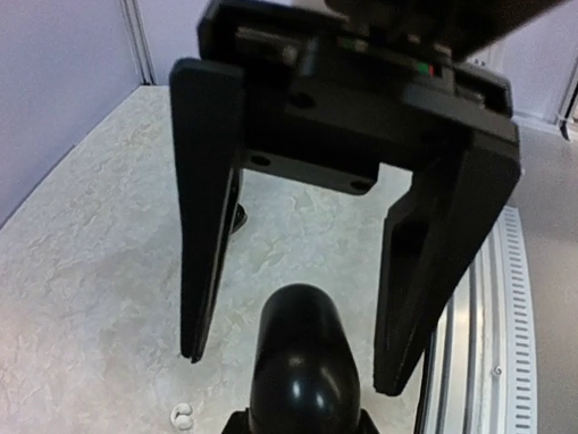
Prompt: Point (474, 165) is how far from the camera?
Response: Approximately 0.095 meters.

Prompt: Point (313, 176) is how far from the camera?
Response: Approximately 0.149 meters.

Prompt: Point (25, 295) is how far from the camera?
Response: Approximately 0.464 meters.

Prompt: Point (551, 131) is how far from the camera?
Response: Approximately 0.692 meters.

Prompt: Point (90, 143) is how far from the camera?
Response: Approximately 0.729 meters.

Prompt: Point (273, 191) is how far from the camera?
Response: Approximately 0.585 meters.

